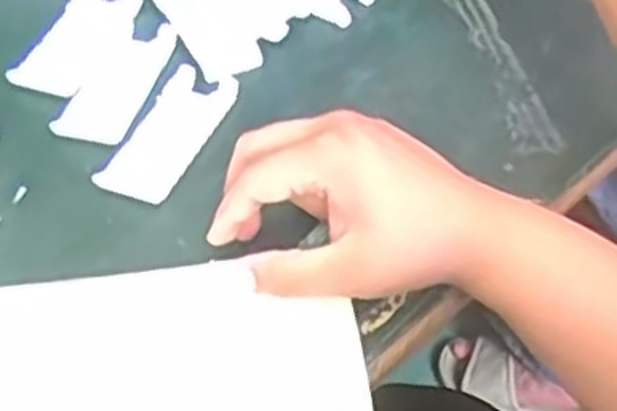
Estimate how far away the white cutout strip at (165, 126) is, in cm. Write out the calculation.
Opposite edges: (229, 78), (132, 199)
True size: about 9.1 cm
Size in the image = sqrt((229 - 132)^2 + (199 - 78)^2) = 155 px
Focal length: about 950 px
Distance from the camera = focal length * true size / size in the image = 950 * 9.1 / 155 = 55.8 cm
